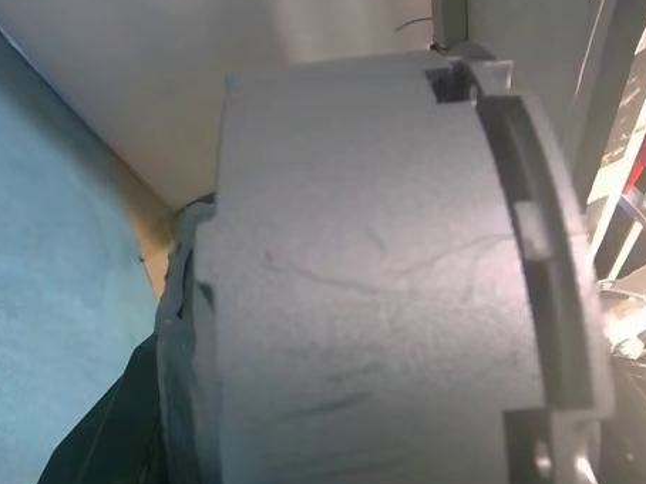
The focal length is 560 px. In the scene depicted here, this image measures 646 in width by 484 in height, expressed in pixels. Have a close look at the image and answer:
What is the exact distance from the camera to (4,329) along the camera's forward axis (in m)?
0.254

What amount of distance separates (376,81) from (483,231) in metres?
0.025

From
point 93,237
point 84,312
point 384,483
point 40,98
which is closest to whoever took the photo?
point 384,483

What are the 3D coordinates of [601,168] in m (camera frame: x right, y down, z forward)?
(0.252, -0.066, 0.526)

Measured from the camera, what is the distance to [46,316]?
29.8cm

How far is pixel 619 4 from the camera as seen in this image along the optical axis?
1.188 feet

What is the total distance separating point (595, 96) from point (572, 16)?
0.228 ft

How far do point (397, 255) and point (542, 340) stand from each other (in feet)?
0.060

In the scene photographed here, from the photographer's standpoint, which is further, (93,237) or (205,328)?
(93,237)

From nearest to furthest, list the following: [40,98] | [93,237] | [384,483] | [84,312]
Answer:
[384,483] < [84,312] < [93,237] < [40,98]

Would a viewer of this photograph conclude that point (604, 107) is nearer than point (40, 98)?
Yes

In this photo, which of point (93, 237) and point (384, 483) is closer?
point (384, 483)

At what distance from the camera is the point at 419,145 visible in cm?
6.7

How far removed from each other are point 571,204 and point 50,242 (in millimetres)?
362

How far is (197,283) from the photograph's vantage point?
0.062m

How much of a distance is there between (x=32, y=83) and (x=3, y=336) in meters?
0.378

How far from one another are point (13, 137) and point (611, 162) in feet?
1.664

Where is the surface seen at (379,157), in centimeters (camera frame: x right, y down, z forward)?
(0.6, -1.0, 6.6)

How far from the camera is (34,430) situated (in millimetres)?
230

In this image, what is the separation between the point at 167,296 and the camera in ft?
0.231

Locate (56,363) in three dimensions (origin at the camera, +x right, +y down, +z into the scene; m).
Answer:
(-0.138, 0.063, 0.279)

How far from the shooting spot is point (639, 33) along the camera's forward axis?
377 millimetres

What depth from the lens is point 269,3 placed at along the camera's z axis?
648mm
